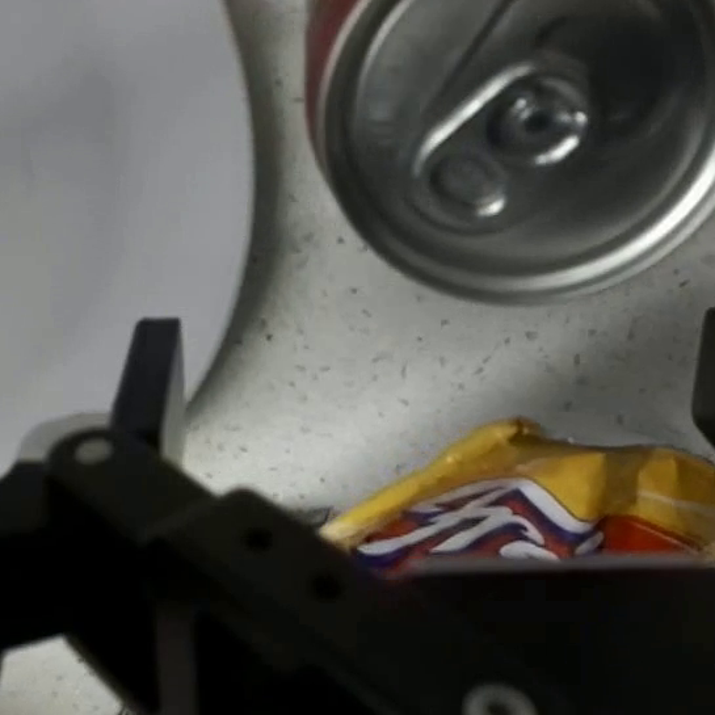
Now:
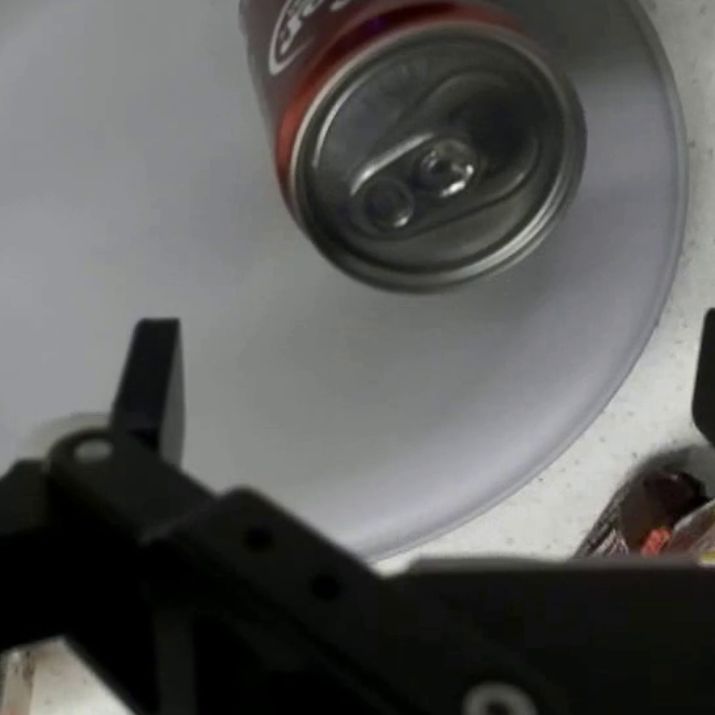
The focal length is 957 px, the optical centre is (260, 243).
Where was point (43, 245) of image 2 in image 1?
out of view
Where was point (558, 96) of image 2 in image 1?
moved
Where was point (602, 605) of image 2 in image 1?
on the gripper
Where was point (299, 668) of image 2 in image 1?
on the gripper
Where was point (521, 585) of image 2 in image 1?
on the gripper
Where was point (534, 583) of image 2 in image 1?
on the gripper
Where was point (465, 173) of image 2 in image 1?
moved
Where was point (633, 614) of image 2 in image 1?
on the gripper
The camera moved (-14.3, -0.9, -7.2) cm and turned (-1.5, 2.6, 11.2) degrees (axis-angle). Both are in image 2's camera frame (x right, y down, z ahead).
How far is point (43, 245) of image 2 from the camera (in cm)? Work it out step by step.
In image 1: out of view, so can't triangulate
Depth by eye ≈ 29.0 cm
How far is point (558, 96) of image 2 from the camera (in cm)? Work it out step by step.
In image 1: it moved, so can't triangulate
Depth by eye ≈ 16.9 cm
